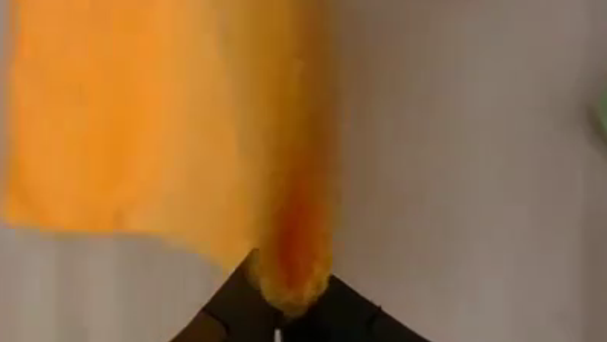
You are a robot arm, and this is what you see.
Input: Depth order question: does the surface at 465,310 come after the surface at 0,9 going away from the camera?
Output: No.
Input: camera to the surface at 592,211 distance pls
Answer in centimetres.
Output: 24.0 cm.
Input: Say the depth of the surface at 438,199. Answer in centimetres.
Output: 24.8 cm.
Input: From the surface at 592,211, how far is the surface at 0,9, in centimetres?
Output: 33.9 cm.
Input: How far into the scene is the surface at 423,141, counting from the camera, in centimetres?
Output: 25.0 cm.
Input: Please report the distance between the lens and the surface at 511,220. Answer in centimetres.
Output: 24.4 cm.
Input: How far does the camera sit from the surface at 523,217, in centimetres?
Output: 24.3 cm.
